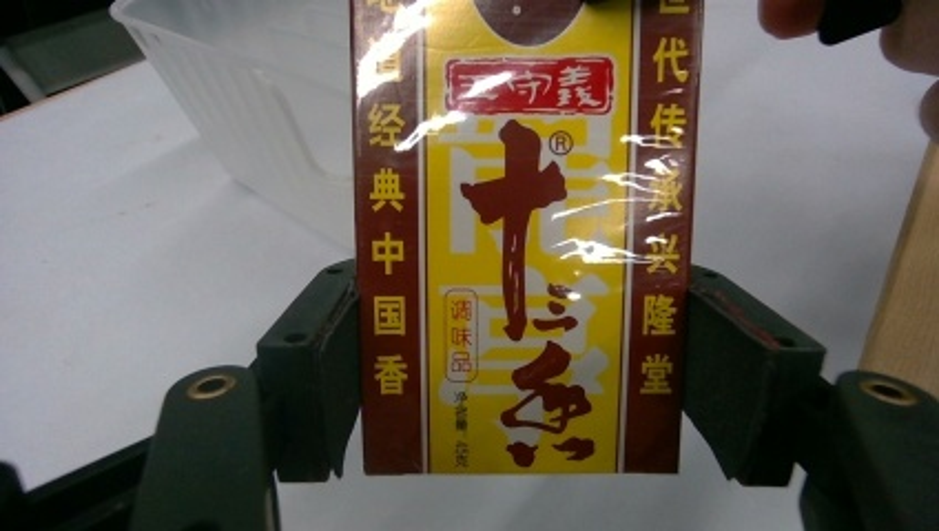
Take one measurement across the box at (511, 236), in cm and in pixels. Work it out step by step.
Actual size ≈ 5.6 cm
Endpoints: (357, 236), (689, 236)
Apparent size = 689 − 357 = 332 px
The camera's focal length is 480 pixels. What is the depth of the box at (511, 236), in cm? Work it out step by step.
Distance = focal length × actual size ÷ apparent size = 480 × 5.6 ÷ 332 = 8.1 cm
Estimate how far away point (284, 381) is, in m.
0.064
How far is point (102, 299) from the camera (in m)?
0.220
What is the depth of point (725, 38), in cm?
34.7
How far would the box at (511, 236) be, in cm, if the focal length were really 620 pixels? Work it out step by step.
Distance = focal length × actual size ÷ apparent size = 620 × 5.6 ÷ 332 = 10.5 cm
